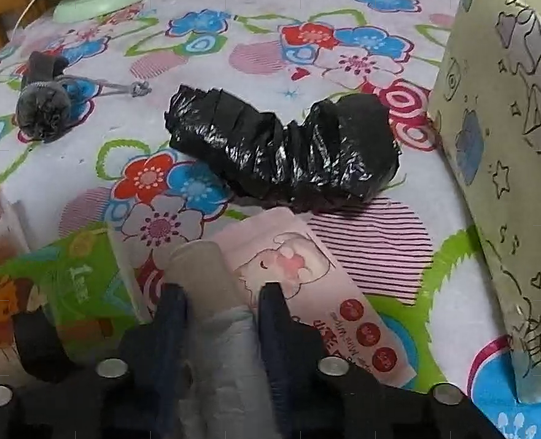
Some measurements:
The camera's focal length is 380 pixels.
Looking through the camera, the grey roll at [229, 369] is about 107 millimeters away.
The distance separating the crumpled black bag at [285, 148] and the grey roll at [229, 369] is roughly 94 millimeters.
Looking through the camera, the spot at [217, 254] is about 139 millimeters away.
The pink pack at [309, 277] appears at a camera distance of 139 millimeters.
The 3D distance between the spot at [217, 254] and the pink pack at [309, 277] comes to 35 millimeters.
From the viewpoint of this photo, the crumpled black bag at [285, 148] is 160 millimeters away.
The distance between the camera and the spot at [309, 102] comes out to 233 millimeters.
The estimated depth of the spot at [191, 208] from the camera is 179 millimeters.
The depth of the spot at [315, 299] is 133 millimeters.
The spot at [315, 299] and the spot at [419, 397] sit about 62 millimeters from each other.
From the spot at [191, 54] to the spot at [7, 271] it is 239 millimeters.
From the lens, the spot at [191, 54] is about 295 millimeters away.
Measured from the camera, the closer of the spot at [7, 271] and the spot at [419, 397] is the spot at [419, 397].
